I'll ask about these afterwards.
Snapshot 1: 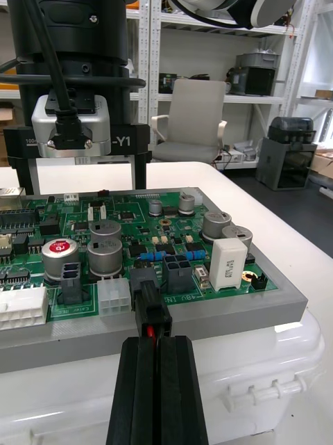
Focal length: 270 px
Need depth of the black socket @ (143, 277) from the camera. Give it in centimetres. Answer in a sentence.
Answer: Its depth is about 12.9 cm.
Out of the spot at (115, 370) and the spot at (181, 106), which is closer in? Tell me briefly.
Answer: The spot at (115, 370), I think.
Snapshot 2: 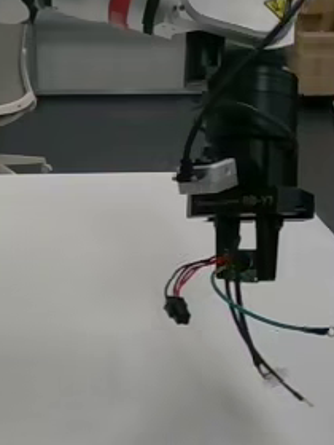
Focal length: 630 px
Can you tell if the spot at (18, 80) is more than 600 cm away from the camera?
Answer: No
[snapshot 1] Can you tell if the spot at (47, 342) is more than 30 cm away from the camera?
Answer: No
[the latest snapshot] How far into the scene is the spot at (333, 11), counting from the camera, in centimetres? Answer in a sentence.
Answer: Its depth is about 467.7 cm.
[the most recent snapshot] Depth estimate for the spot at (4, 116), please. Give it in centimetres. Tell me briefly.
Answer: Depth: 315.2 cm.
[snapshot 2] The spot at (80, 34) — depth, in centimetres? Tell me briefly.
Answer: Roughly 486.0 cm from the viewpoint.
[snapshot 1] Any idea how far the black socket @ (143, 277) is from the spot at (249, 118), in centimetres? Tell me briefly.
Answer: ~335.1 cm
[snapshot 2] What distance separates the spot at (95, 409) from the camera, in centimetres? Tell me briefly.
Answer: Approximately 59.5 cm.
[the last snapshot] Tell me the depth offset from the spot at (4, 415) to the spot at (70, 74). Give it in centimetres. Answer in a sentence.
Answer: The gap is 437.9 cm.
